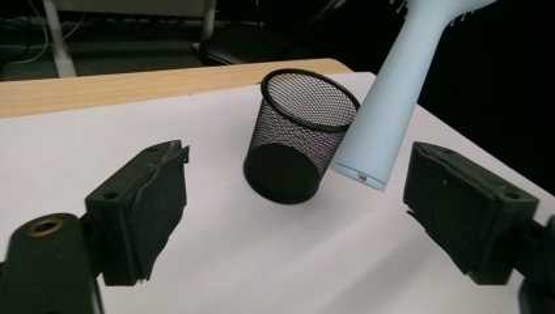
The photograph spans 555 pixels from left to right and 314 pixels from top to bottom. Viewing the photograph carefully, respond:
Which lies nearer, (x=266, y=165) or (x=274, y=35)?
(x=266, y=165)

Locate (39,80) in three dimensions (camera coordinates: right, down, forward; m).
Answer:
(-0.291, -0.094, 0.344)

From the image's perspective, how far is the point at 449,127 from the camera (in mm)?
495

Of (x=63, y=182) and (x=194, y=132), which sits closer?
(x=63, y=182)

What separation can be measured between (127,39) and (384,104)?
195.7 cm

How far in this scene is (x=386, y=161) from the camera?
14.2 cm

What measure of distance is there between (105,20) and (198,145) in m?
1.960

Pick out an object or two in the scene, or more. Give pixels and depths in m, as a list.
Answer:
- hairbrush [393, 98]: 0.148 m

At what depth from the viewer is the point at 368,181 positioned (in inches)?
5.60

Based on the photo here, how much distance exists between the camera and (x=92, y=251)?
2.54 inches

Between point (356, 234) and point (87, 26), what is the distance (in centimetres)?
206.3

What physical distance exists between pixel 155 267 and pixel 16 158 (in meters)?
0.157

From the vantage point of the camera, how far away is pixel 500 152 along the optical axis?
0.599 m

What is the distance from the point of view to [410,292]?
0.244 metres

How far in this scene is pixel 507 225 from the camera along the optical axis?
6.9cm

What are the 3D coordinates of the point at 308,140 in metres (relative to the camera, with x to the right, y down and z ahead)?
(0.024, -0.013, 0.224)

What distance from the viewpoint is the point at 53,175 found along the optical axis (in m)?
0.235
